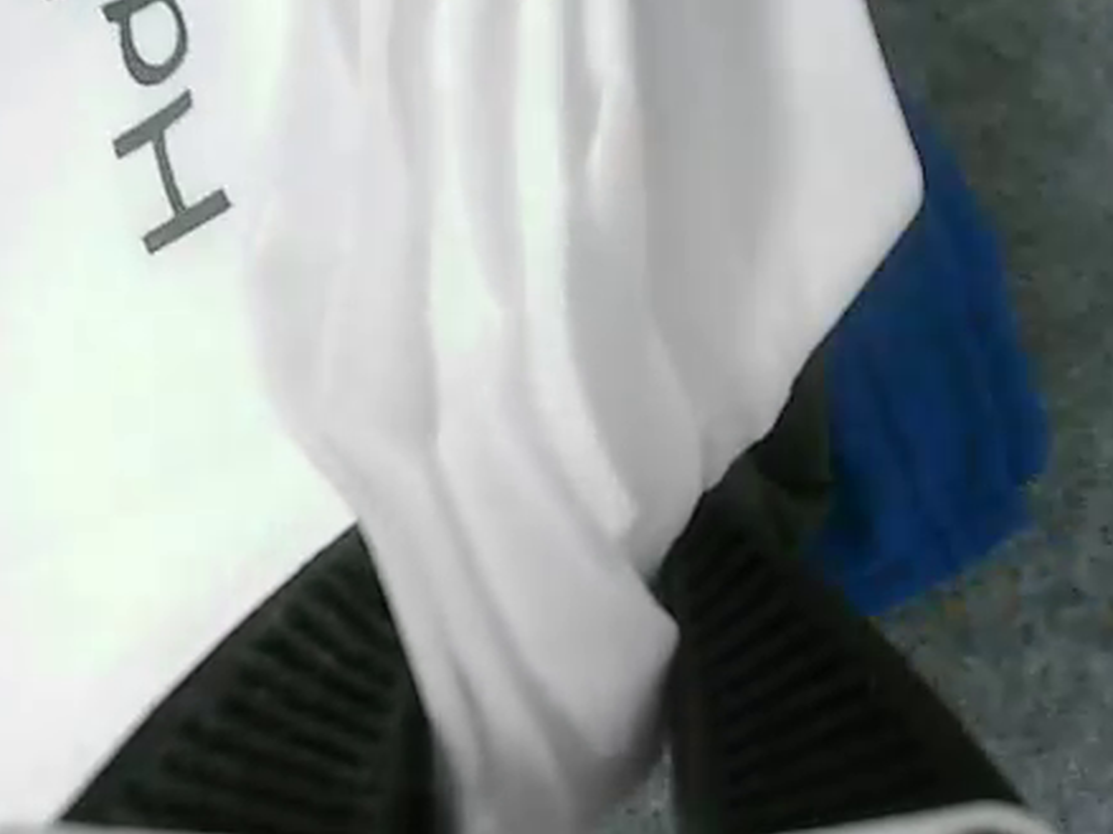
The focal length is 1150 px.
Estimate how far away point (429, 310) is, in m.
0.109
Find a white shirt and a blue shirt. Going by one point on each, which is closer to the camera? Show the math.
White shirt: at (465, 249), depth ≈ 10.8 cm
Blue shirt: at (936, 406), depth ≈ 19.7 cm
Compare the depths: 10.8 < 19.7
Closer to the camera: white shirt
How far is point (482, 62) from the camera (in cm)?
10.9
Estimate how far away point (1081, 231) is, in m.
0.224
